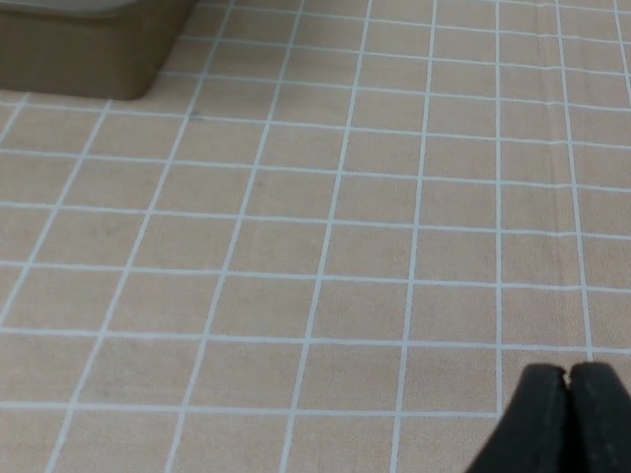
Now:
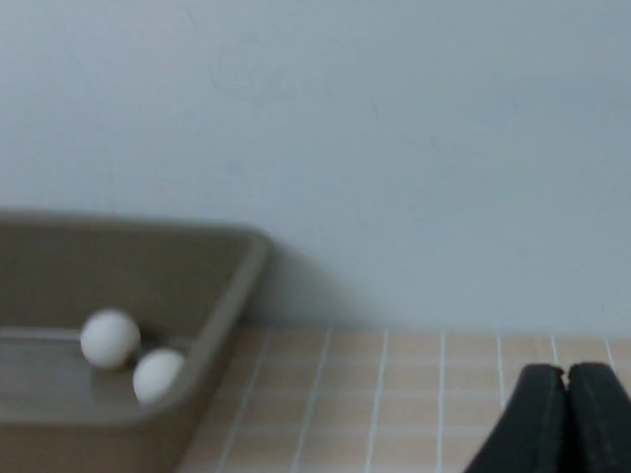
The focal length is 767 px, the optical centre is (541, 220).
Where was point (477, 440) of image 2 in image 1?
[469, 73]
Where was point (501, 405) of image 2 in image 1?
[496, 42]
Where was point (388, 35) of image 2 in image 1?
out of view
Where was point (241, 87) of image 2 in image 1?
out of view
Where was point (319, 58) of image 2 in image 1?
out of view
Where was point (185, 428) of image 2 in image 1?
[164, 32]
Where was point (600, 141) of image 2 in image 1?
out of view
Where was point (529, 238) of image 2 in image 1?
out of view
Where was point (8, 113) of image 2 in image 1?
out of view
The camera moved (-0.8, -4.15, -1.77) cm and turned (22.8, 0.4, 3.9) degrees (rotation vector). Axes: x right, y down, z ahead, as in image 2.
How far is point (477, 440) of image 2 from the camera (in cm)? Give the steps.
In image 1: (469, 73)
Lens distortion: small
With the camera's turn undone = (469, 73) rotated by (-22.8, -0.4, -3.9) degrees = (464, 388)
Shift in y = 388 - 440 = -52 px
Pixels from centre = 388 - 220 = 168 px
Depth = (focal length * move down - pixels from centre * move ahead) / shift = (767 * (-4.15) - 168 * (-1.77)) / (-52) = (-3183.05 - (-297.36)) / (-52) = -2885.69 / (-52) = 55.5 cm
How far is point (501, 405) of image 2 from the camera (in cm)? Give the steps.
In image 1: (496, 42)
Lens distortion: small
With the camera's turn undone = (496, 42) rotated by (-22.8, -0.4, -3.9) degrees = (490, 355)
Shift in y = 355 - 405 = -50 px
Pixels from centre = 355 - 220 = 135 px
Depth = (focal length * move down - pixels from centre * move ahead) / shift = (767 * (-4.15) - 135 * (-1.77)) / (-50) = (-3183.05 - (-238.95)) / (-50) = -2944.1 / (-50) = 58.9 cm
